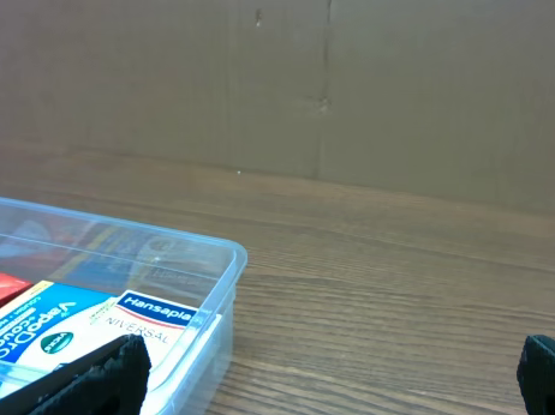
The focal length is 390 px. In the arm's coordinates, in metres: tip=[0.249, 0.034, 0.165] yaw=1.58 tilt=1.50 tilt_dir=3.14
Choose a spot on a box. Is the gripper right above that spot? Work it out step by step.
Box: pixel (95, 252)
Where the gripper would land: below the image
Gap right in the image ≈ -0.177 m
Gap up in the image ≈ 0.190 m
Image right, in the arm's axes = (cos(yaw), sin(yaw)) = (cos(1.58), sin(1.58)) = (-0.009, 1.000)
Image up, in the arm's axes = (-sin(yaw), cos(yaw)) = (-1.000, -0.009)
Move = gap right × image right + gap up × image up = -0.177 × (-0.009, 1.000) + 0.190 × (-1.000, -0.009) = (-0.188, -0.179) m
New position = tip + move = (0.249, 0.034) + (-0.188, -0.179) = (0.061, -0.145) m
Distance to move = √((-0.188)² + (-0.179)²) = 0.260 m
Lined up (within 0.02 m)? 0.260 ≥ 0.02, so no
